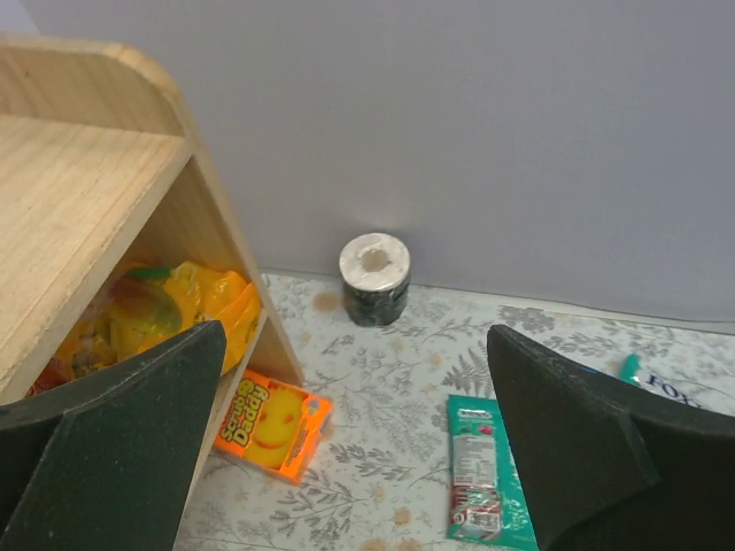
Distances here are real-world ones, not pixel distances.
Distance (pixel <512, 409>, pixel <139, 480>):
9.6 centimeters
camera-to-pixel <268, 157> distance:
58.3 centimeters
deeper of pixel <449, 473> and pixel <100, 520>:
pixel <449, 473>
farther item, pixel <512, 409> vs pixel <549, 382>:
pixel <512, 409>
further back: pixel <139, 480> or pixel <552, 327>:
pixel <552, 327>
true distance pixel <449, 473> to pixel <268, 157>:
46.2 centimeters
